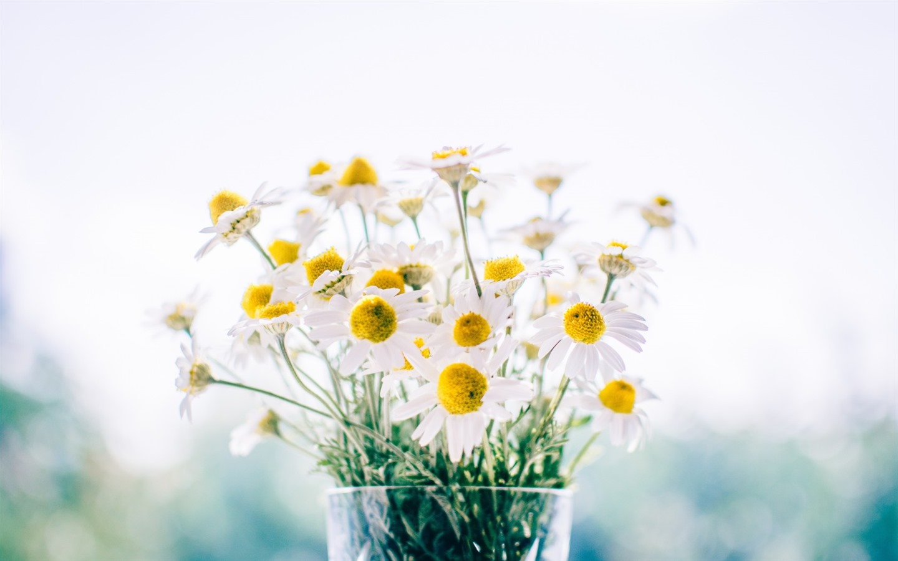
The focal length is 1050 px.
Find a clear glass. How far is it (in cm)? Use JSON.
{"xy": [448, 524], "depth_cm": 31.7}
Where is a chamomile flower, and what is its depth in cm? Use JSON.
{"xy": [461, 397], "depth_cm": 29.1}
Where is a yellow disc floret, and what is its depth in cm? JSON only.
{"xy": [461, 389], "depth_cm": 29.0}
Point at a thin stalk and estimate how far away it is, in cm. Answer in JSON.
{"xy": [270, 395], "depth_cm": 30.7}
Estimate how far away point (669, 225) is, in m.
0.372
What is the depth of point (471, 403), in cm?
29.2
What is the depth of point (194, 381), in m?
0.319
